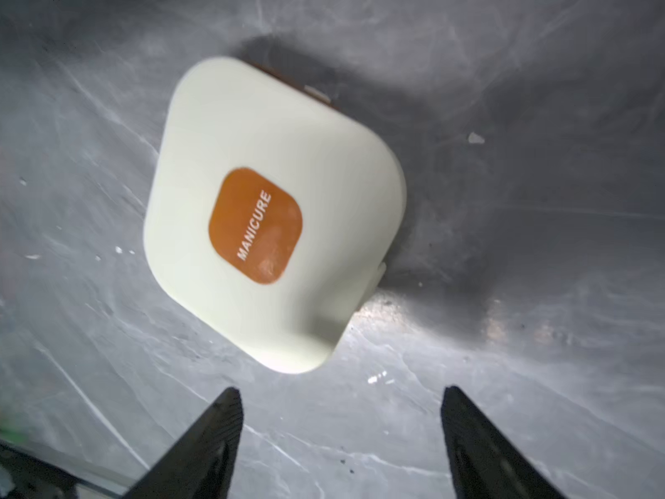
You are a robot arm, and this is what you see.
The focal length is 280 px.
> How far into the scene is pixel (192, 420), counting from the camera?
Close to 19.1 cm.
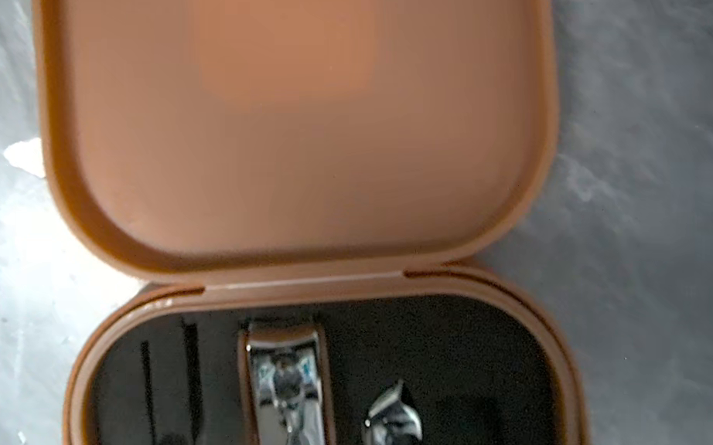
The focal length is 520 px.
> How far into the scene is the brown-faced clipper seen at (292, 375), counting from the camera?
Close to 11.0 cm.
